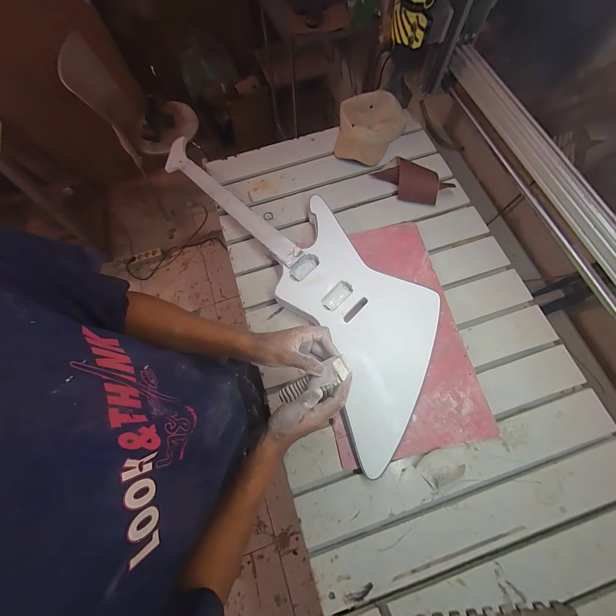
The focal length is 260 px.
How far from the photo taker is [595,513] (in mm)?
506

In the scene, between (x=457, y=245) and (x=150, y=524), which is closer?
(x=150, y=524)

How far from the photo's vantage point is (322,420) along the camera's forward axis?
1.262 feet

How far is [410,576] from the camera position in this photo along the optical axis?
19.28 inches

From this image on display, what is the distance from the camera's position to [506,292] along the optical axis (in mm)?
660

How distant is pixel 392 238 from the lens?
704 mm

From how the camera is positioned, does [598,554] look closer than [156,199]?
Yes

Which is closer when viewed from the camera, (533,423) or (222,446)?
(222,446)

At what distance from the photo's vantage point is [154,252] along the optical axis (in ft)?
5.209

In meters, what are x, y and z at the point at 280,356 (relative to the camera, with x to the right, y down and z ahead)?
(-0.040, 0.070, 0.378)

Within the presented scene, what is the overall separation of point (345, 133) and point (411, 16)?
0.912ft

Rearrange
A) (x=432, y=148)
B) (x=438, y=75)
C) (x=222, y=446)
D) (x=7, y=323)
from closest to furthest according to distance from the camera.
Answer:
(x=7, y=323) → (x=222, y=446) → (x=438, y=75) → (x=432, y=148)

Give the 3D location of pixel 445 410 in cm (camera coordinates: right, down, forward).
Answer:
(29.7, 22.1, 56.8)

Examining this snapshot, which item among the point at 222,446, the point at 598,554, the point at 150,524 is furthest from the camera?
the point at 598,554

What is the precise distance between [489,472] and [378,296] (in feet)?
1.386

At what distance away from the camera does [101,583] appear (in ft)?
0.623

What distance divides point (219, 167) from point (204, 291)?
34.79 inches

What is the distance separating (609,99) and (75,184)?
8.238 feet

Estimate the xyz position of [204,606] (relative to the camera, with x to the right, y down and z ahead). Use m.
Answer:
(-0.111, 0.320, 0.282)

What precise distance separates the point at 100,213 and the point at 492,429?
7.341 feet

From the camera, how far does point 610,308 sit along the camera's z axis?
1.646 ft

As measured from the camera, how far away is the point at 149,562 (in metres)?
0.234

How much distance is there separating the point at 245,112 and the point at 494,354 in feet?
5.922
